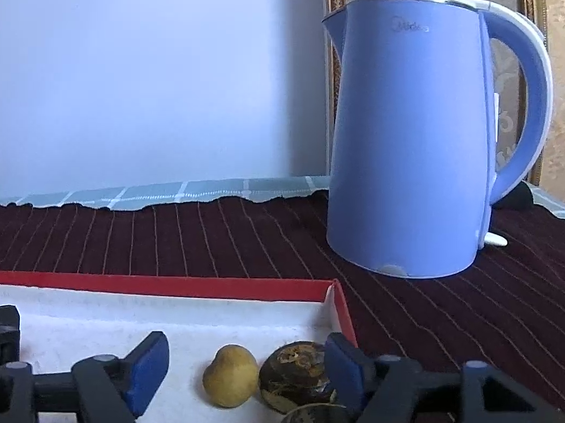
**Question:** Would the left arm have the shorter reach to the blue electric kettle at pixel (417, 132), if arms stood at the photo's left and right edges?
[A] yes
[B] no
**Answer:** B

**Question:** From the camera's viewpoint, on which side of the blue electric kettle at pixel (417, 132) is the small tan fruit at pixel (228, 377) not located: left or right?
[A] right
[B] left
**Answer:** A

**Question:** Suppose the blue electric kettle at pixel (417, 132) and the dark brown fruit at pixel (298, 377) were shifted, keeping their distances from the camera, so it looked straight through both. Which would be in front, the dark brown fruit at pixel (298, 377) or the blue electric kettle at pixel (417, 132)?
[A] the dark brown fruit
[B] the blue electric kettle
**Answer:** A

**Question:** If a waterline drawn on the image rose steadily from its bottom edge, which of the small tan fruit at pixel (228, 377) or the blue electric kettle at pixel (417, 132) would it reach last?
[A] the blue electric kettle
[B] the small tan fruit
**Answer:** A

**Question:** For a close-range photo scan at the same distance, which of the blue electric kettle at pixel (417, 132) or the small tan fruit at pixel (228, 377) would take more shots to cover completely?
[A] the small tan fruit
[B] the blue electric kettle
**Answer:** B

